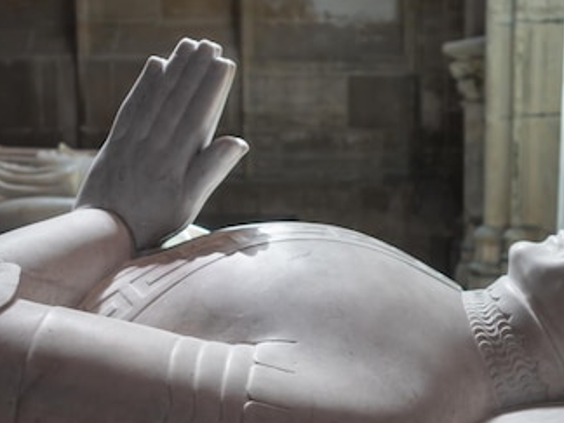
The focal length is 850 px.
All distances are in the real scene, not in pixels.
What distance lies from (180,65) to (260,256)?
0.51 metres

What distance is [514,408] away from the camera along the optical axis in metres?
1.65

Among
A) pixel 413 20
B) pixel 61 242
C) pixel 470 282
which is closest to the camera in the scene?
pixel 61 242

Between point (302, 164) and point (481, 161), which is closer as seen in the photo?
point (481, 161)

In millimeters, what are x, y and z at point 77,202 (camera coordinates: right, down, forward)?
(-455, -18, 1991)

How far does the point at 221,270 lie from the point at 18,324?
1.29 feet

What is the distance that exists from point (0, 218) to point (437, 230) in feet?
13.5

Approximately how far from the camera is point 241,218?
605 cm

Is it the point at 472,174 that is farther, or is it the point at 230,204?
the point at 230,204

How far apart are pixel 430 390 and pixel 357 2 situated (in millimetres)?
6630

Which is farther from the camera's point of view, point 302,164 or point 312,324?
point 302,164

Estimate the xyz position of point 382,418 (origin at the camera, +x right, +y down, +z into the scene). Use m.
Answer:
(0.17, 0.35, 1.43)

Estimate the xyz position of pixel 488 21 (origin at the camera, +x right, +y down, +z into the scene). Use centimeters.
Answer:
(127, -117, 521)

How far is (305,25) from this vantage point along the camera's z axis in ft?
25.7

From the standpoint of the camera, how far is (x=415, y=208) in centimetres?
756

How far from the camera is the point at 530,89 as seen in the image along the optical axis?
5038 mm

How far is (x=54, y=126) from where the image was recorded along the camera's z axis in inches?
319

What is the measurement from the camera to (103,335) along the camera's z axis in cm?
147

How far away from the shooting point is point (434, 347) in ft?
5.18

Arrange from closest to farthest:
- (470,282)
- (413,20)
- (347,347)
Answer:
(347,347) → (470,282) → (413,20)

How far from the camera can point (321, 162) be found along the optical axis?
7.75 metres

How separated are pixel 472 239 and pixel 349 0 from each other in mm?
2913

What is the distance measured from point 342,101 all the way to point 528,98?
2.86 m
